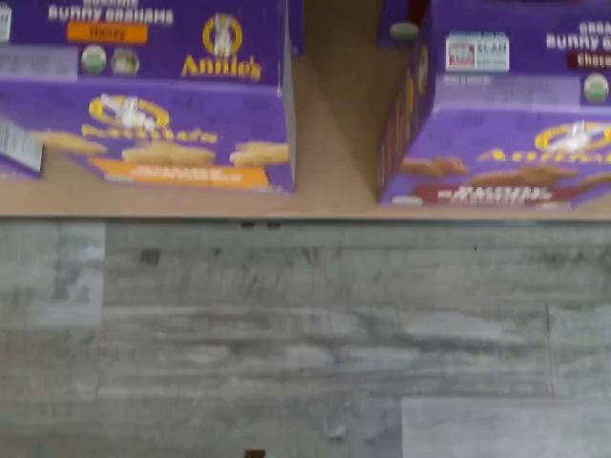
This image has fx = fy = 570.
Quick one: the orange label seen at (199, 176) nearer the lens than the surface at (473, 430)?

Yep

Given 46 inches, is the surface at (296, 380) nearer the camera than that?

Yep

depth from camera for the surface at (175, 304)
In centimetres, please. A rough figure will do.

About 48 centimetres

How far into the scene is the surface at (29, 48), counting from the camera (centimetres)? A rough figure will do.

About 23 centimetres

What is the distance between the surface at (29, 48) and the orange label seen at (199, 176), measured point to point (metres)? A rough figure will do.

About 0.15 metres

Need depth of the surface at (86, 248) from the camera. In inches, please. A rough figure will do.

About 19 inches

